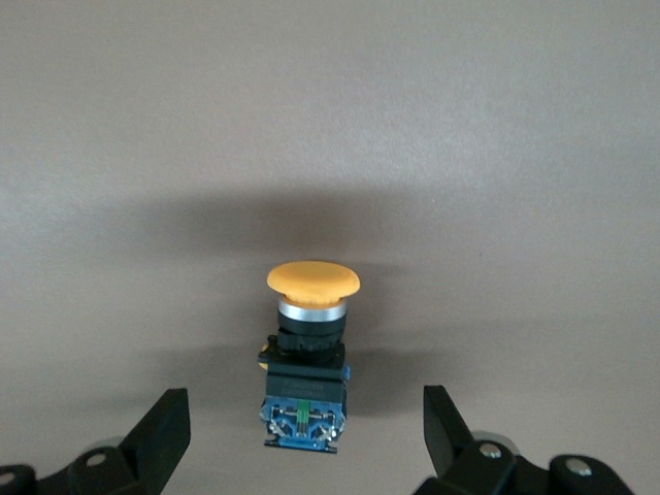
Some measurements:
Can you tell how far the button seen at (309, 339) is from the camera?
170 mm.
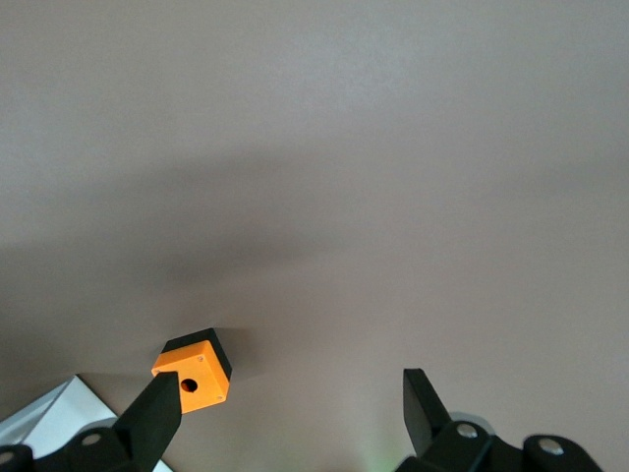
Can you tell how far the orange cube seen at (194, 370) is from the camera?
483 mm.
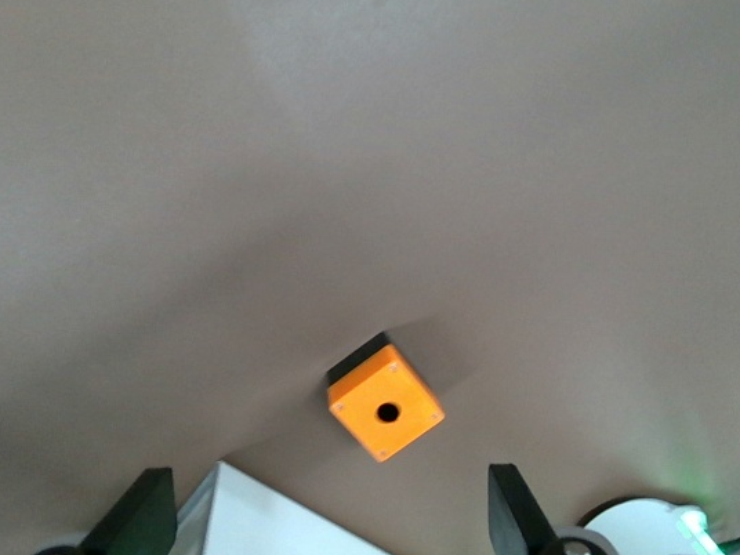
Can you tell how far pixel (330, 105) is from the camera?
443 mm.
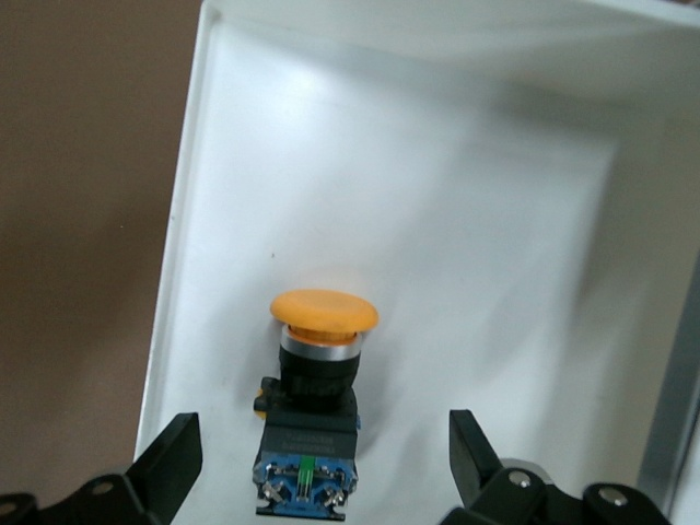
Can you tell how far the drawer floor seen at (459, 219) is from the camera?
169 mm.
